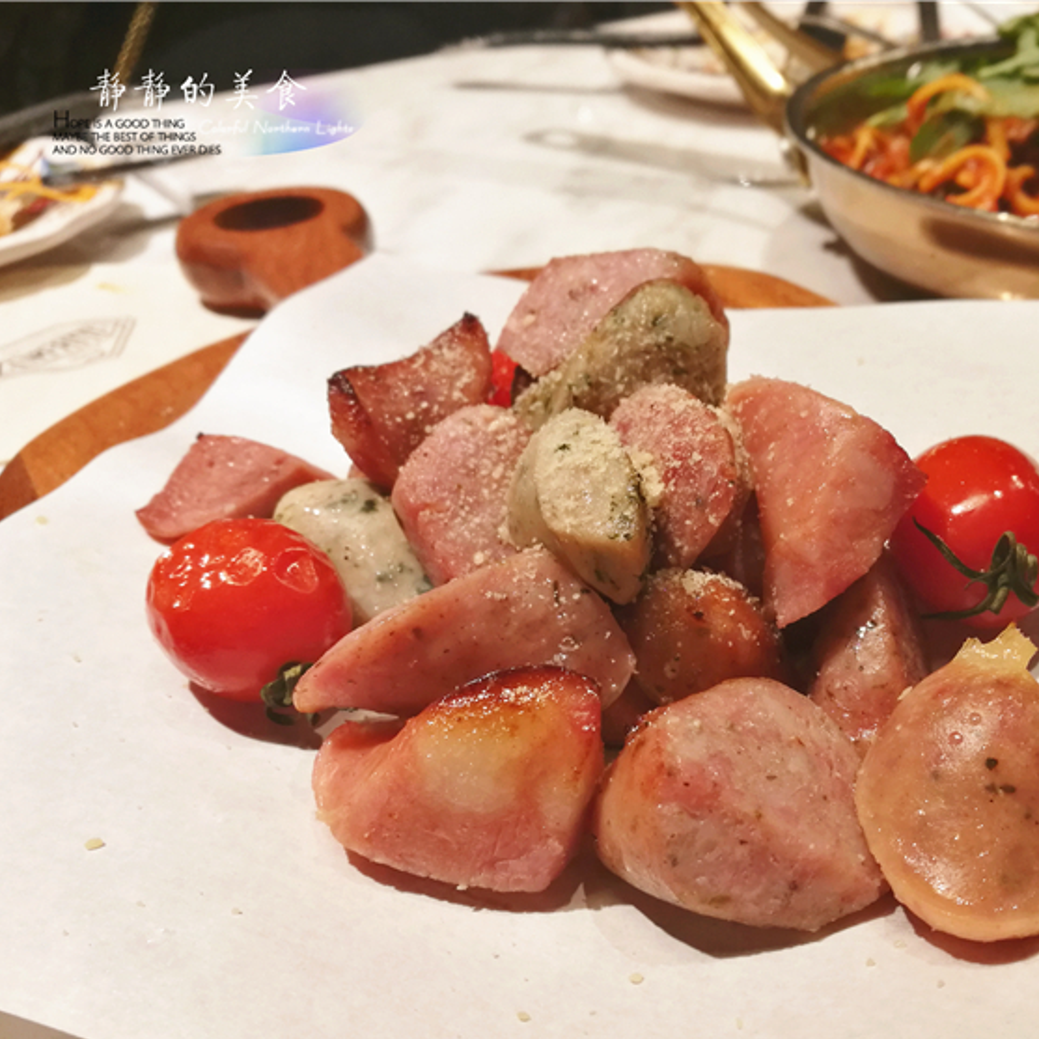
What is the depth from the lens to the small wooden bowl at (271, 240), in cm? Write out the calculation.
Opposite edges: (189, 281), (351, 195)
Actual size across the view ≈ 6.0 cm
Size in the image = √((351 - 189)² + (281 - 195)²) = 183 px
Focal length ≈ 1160 px
Distance = focal length × actual size / size in the image = 1160 × 6.0 / 183 = 38.0 cm
